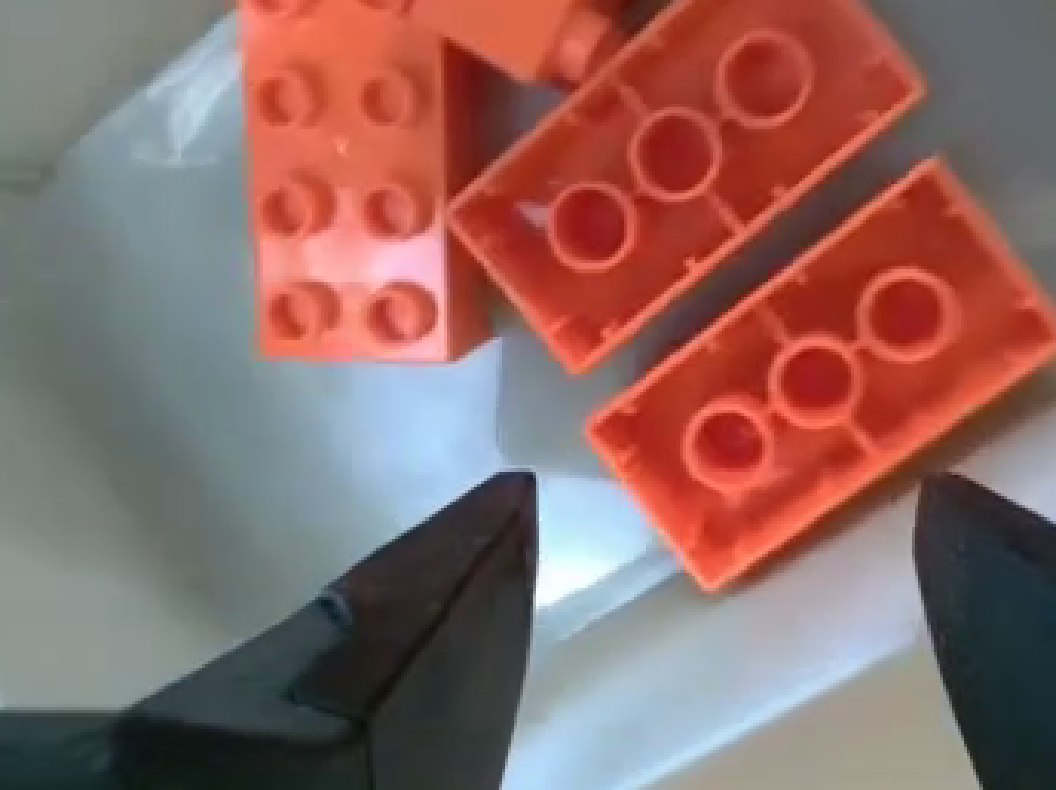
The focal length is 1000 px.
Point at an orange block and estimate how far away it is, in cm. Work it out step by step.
Pixel: (901, 326)
Edges: (651, 513), (1006, 247)
Size in the image = √((1006 - 651)² + (513 - 247)²) = 444 px
Real size ≈ 6.4 cm
Distance = focal length · real size / size in the image = 1000 · 6.4 / 444 = 14.4 cm
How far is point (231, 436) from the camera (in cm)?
18.7
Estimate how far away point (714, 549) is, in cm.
15.1
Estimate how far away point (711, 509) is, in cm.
15.2
